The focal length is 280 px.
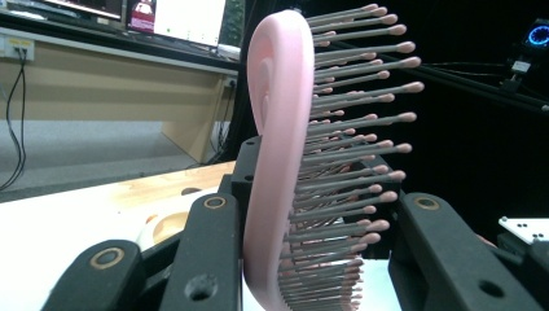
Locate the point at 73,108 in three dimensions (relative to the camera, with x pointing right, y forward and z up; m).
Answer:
(-0.972, 1.346, 0.229)

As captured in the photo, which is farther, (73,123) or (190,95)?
(73,123)

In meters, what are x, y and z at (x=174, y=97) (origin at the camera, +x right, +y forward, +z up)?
(-0.613, 1.717, 0.353)

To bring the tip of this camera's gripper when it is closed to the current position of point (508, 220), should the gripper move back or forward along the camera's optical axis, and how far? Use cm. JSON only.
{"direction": "forward", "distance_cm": 23.7}

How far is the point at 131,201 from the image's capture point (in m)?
0.453

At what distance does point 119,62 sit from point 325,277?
5.309ft

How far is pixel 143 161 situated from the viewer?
185.9 cm

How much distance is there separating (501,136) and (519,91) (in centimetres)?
16.2

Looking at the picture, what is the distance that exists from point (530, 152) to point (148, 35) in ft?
6.484

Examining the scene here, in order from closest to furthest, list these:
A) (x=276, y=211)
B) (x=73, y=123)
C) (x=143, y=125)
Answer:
1. (x=276, y=211)
2. (x=73, y=123)
3. (x=143, y=125)

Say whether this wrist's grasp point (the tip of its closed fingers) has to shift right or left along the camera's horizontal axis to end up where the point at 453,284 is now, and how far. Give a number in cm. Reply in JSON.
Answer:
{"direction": "right", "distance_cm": 2.2}

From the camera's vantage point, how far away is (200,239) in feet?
0.204

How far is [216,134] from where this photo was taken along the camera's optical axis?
2015mm

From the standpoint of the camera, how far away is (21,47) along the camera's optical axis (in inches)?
43.79

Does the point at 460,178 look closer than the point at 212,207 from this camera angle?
No

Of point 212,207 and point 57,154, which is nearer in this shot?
point 212,207

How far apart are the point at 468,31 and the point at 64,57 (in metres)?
1.654

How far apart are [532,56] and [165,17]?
1.823 meters

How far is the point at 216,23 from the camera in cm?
201.7

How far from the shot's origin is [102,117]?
1464 millimetres

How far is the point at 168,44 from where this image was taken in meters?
1.509

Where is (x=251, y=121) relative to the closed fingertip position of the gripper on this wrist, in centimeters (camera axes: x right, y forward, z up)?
(-13.9, 150.5, 19.9)

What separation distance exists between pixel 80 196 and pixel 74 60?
45.05 inches

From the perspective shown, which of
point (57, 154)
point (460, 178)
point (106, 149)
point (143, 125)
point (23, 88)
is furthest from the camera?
point (143, 125)

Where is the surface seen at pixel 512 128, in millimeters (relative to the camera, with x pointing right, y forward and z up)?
(836, 979, 94)

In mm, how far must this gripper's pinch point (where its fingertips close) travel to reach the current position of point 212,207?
47

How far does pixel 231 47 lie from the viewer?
2172 mm
